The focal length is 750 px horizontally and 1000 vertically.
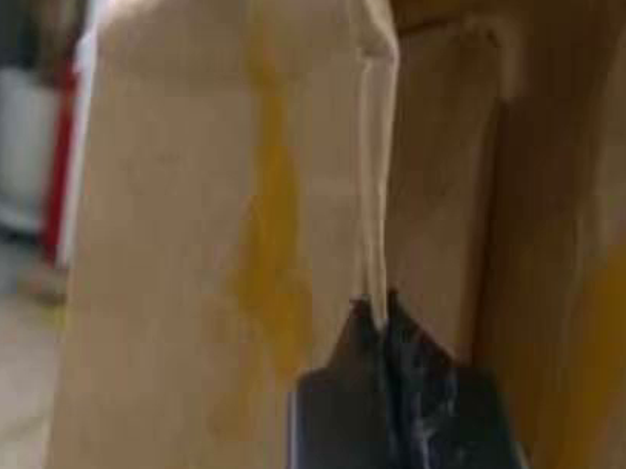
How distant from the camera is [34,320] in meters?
2.547

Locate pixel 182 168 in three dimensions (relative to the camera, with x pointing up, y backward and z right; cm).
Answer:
(1.0, -16.5, -2.8)

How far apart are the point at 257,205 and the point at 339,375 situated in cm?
4.5

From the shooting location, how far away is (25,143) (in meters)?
3.113

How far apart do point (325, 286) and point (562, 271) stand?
51 mm

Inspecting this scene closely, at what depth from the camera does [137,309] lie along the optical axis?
16.9 centimetres

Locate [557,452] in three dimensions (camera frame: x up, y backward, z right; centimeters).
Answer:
(-3.5, -15.7, 5.2)

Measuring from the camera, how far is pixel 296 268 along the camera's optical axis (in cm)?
15.5

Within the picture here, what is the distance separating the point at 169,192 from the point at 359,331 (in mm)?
54

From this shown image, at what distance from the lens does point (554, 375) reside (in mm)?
159

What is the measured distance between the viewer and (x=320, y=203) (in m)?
0.149

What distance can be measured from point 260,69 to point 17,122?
3204 mm

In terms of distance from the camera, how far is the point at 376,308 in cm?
13.4

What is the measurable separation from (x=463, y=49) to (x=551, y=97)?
0.074 ft

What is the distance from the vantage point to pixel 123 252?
170 millimetres

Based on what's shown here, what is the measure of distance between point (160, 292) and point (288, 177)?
0.037 metres

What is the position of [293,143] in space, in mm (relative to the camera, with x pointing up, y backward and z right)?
(13, -153, -4)

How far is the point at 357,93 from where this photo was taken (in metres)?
0.137
